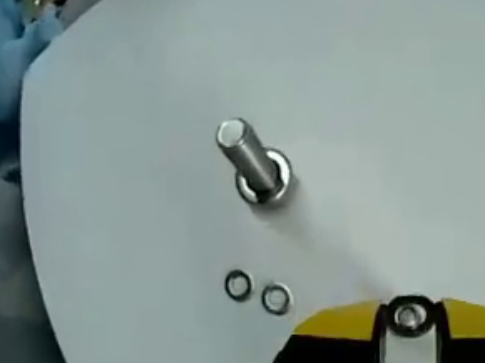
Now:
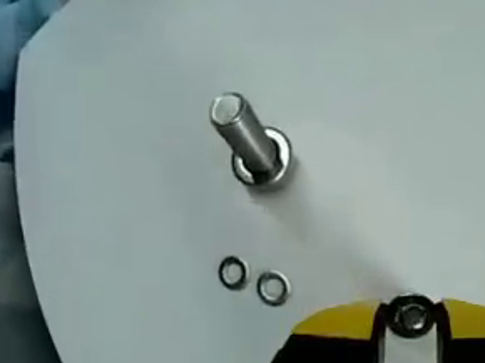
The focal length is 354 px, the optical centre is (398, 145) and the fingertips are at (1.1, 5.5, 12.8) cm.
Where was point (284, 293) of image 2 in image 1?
[287, 302]
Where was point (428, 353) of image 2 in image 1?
[428, 353]
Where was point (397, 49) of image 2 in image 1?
[389, 70]
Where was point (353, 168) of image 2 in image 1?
[350, 185]
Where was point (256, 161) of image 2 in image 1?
[259, 180]
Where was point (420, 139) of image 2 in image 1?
[413, 157]
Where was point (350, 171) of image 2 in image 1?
[347, 188]
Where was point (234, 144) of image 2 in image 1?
[238, 164]
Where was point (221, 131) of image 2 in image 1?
[226, 152]
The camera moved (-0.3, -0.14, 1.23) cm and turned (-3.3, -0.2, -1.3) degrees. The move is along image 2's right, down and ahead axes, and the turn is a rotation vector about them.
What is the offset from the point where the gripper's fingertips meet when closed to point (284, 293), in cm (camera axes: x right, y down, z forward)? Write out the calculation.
In image 1: (287, 302)
Lens distortion: too large to triangulate
Depth by eye ≈ 16.7 cm
Right of the camera ≈ -6.0 cm
Down from the camera ≈ 7.8 cm
From the fingertips = (right, down, depth) − fingertips = (-6.0, 7.8, 16.7) − (1.1, 5.5, 12.8) = (-7.1, 2.3, 3.9) cm
Between the fingers? no
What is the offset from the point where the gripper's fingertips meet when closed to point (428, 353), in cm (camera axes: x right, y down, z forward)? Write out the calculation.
In image 1: (428, 353)
Lens distortion: too large to triangulate
Depth by eye ≈ 15.6 cm
Right of the camera ≈ 1.5 cm
Down from the camera ≈ 10.5 cm
From the fingertips = (right, down, depth) − fingertips = (1.5, 10.5, 15.6) − (1.1, 5.5, 12.8) = (0.4, 5.0, 2.8) cm
Between the fingers? no
